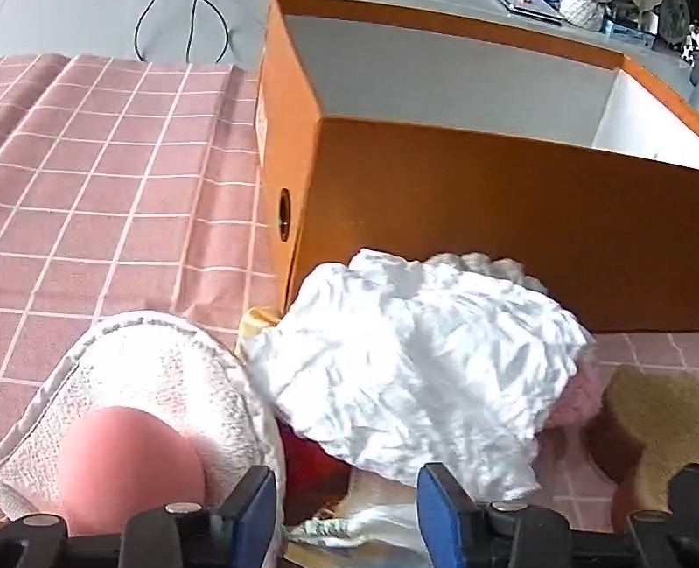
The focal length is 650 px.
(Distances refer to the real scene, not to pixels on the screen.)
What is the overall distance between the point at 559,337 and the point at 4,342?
0.835 feet

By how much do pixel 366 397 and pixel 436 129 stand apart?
121mm

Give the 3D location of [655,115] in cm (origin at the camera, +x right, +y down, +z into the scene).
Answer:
(23.4, -13.2, 45.3)

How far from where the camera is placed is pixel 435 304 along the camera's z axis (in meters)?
0.253

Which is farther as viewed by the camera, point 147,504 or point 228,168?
point 228,168

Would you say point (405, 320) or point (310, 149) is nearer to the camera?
point (405, 320)

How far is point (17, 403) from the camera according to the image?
0.263 metres

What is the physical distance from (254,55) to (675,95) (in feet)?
3.818

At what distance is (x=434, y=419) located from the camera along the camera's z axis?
0.711ft

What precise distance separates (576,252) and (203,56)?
1.285m

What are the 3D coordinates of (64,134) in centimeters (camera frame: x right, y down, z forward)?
(-21.3, -11.5, 45.0)

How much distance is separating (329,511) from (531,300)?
4.82 inches

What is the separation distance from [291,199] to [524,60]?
0.881ft

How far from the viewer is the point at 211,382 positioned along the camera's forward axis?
0.226 m

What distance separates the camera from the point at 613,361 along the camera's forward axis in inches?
14.29

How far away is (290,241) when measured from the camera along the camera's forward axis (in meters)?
0.313

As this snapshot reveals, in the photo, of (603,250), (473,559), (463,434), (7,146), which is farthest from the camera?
(7,146)

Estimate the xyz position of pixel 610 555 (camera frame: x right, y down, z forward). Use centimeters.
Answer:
(3.9, 4.0, 8.7)

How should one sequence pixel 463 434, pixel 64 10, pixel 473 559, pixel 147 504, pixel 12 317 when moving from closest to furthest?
pixel 473 559
pixel 147 504
pixel 463 434
pixel 12 317
pixel 64 10

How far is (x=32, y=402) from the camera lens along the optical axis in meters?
0.256

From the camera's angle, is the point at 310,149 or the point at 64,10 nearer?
the point at 310,149

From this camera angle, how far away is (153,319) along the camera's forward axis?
248mm

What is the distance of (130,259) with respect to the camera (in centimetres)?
35.3
